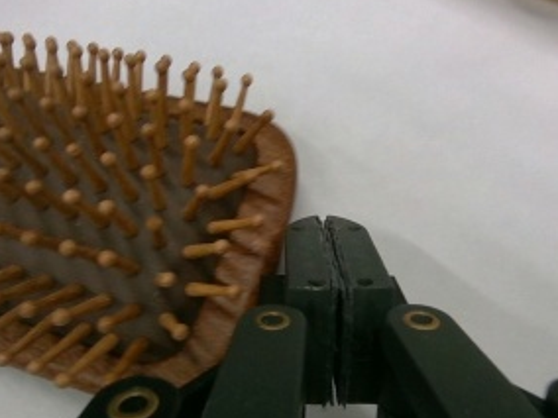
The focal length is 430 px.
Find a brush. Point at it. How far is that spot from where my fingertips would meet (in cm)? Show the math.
Where the fingertips would meet: pixel (319, 250), depth ~ 11.2 cm
Brush: pixel (16, 142), depth ~ 9.5 cm
Ahead = object depth - fingertip depth = 9.5 - 11.2 = -1.7 cm
Right of the fingertips ~ -6.9 cm
Down from the fingertips ~ -2.5 cm
Total distance = sqrt(ahead**2 + right**2 + down**2) = sqrt((-1.7)**2 + (-6.9)**2 + (-2.5)**2) = 7.5 cm
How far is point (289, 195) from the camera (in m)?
0.096
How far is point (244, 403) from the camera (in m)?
0.051
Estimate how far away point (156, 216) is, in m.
0.095
